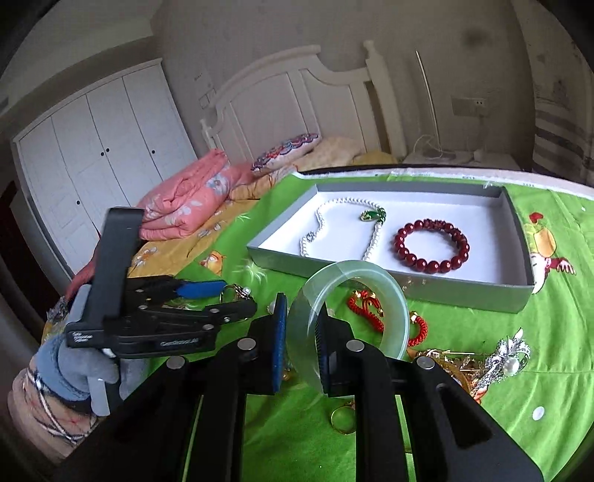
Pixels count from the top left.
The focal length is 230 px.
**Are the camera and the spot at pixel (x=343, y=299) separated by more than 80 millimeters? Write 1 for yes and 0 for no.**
1

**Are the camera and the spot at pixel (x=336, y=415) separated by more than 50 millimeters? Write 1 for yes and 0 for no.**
1

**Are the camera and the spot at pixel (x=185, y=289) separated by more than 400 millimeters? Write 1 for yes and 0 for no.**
0

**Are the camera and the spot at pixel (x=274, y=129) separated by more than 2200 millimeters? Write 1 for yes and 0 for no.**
0

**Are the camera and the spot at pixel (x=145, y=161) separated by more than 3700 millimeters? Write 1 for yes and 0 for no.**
0

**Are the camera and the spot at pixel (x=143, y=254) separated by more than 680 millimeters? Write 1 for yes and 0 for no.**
1

